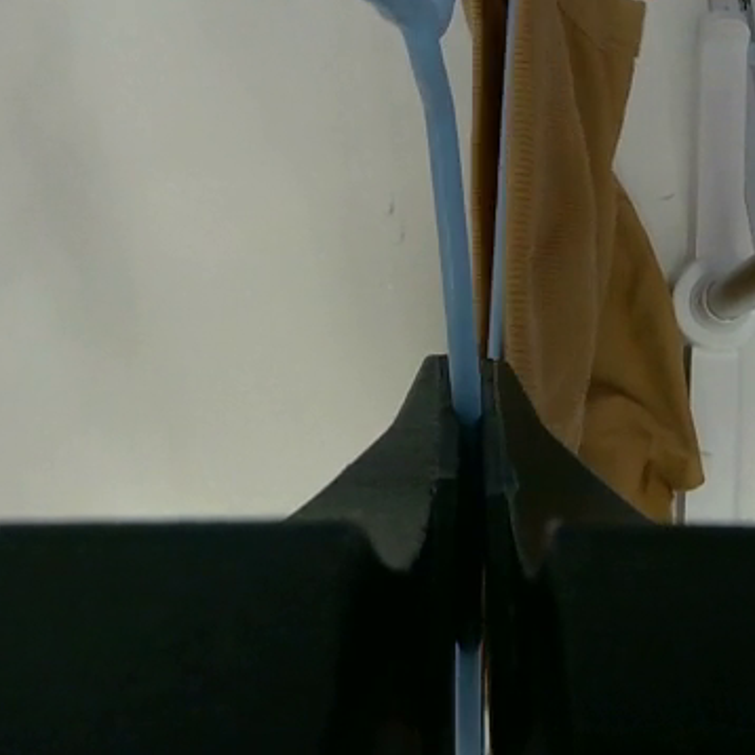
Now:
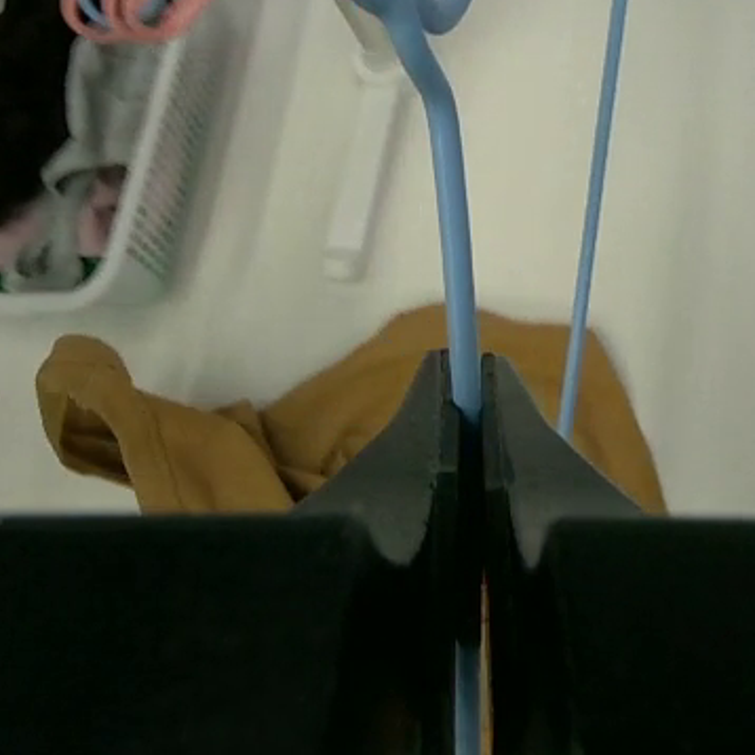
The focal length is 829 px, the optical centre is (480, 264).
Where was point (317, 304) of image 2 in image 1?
out of view
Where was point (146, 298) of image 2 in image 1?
out of view
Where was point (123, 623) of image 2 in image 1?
on the gripper
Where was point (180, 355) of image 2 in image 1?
out of view
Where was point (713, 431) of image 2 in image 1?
hidden
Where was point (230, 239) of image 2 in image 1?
out of view
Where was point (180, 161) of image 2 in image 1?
out of view
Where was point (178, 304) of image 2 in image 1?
out of view
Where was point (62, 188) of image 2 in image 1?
out of view
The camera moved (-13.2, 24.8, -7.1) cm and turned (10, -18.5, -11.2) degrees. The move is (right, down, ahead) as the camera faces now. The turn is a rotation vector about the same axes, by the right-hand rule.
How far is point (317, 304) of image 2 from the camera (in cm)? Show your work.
Match in image 1: out of view, so can't triangulate
Estimated depth ≈ 61.6 cm
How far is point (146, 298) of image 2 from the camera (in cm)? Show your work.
Match in image 1: out of view, so can't triangulate
Estimated depth ≈ 63.2 cm
